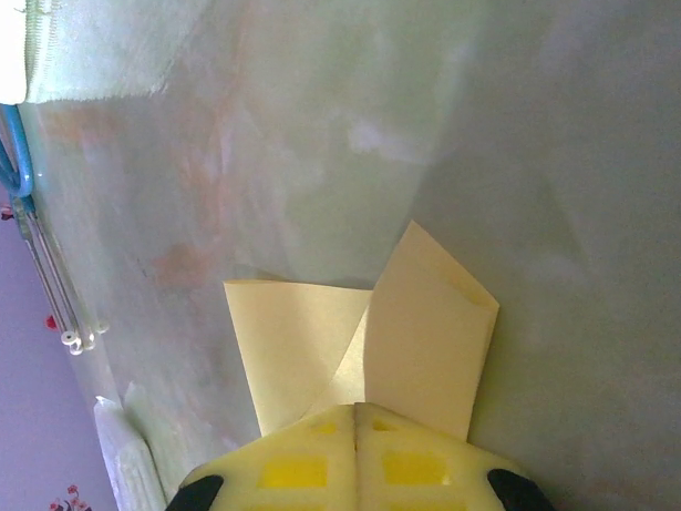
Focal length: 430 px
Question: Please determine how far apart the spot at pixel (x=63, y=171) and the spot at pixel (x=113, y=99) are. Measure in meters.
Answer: 0.132 m.

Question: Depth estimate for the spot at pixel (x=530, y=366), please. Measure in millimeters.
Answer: 60 mm.

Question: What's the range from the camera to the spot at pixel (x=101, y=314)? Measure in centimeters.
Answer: 29.9 cm.

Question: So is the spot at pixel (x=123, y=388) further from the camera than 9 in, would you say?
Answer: Yes.

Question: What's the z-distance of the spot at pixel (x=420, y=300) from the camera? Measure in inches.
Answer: 2.8 in.

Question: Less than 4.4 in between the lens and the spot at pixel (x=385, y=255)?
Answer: Yes.

